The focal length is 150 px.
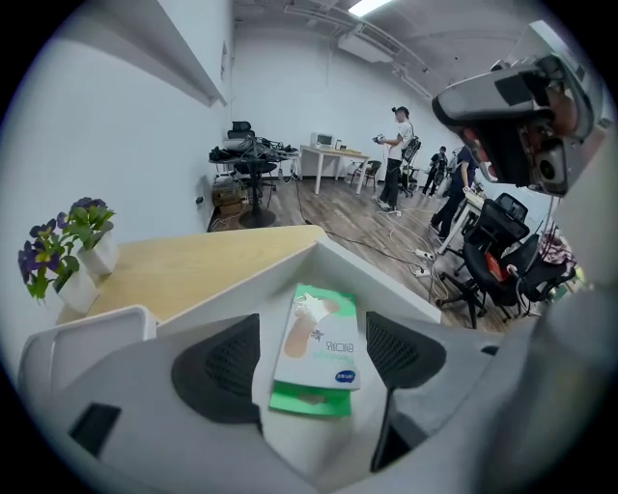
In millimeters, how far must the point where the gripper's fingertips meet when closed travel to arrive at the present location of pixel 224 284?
157

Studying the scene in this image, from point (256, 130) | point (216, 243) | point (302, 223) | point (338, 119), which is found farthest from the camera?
point (338, 119)

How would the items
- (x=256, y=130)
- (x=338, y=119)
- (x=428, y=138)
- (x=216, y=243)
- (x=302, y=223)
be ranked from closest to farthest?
(x=216, y=243) < (x=302, y=223) < (x=256, y=130) < (x=338, y=119) < (x=428, y=138)

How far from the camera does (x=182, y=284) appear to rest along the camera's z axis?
0.173 metres

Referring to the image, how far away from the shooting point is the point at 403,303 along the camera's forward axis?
12.5 cm

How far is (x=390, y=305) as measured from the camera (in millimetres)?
136

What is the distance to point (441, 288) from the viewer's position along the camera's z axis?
43.24 inches

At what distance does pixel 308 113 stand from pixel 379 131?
180.1 cm

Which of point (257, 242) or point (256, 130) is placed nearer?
point (257, 242)

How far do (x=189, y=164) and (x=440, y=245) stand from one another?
118.25 inches

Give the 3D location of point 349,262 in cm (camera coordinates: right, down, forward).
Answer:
(4.1, 2.1, 15.8)

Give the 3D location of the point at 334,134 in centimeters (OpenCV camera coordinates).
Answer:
(46.4, -227.2, 258.2)

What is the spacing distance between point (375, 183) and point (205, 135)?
10.836 feet

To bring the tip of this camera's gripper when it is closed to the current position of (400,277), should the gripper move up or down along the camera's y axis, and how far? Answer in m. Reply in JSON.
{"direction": "down", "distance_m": 0.254}

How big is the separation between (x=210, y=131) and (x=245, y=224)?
1286 mm

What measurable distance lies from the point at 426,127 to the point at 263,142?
4.954m

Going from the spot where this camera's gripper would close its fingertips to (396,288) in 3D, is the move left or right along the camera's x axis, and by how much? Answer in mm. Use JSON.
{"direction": "right", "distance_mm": 78}

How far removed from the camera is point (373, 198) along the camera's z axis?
2596 millimetres

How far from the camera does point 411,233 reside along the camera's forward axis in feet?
5.973

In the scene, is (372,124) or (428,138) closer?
(372,124)

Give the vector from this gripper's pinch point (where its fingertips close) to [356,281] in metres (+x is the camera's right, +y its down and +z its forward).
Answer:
(0.043, -0.011, 0.048)

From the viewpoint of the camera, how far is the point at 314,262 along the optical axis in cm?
20.1

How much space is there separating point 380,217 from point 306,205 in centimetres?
112.1

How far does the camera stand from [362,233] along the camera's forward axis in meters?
1.644

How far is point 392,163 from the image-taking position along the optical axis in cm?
185.7

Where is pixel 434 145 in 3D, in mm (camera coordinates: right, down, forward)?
(3963, -3217, 3335)
